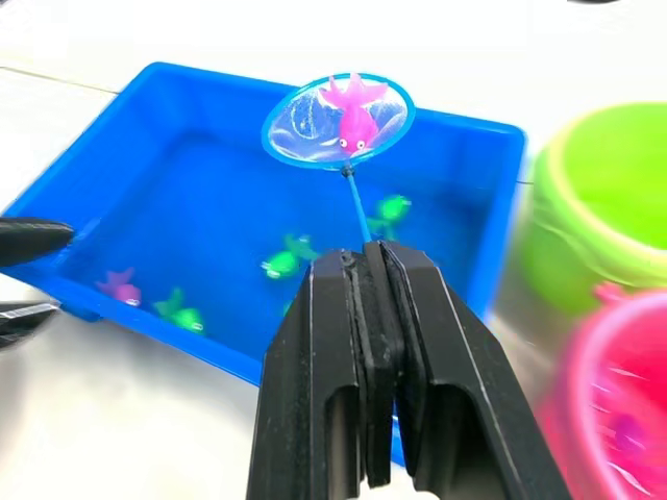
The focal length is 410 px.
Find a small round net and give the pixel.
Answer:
(336,121)

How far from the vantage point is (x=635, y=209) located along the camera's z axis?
0.250m

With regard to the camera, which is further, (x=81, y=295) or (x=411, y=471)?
(x=81, y=295)

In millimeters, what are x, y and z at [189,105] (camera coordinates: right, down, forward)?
(-117, -114, 327)

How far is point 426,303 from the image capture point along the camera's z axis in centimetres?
6.6

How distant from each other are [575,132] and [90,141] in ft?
1.002

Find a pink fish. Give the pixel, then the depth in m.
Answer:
[119,284], 0.281 m

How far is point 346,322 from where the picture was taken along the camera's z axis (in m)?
0.063

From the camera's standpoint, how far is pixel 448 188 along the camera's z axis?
0.937ft

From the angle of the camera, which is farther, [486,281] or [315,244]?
[315,244]

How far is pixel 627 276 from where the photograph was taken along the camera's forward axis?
0.629 ft

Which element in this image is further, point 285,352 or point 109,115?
point 109,115

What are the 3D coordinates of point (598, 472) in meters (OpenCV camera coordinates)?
(0.083, 0.071, 0.127)

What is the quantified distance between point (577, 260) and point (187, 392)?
240 millimetres

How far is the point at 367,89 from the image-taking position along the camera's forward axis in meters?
0.208

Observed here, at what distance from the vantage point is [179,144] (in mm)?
343

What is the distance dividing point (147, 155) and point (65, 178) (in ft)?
0.229

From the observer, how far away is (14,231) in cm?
19.4
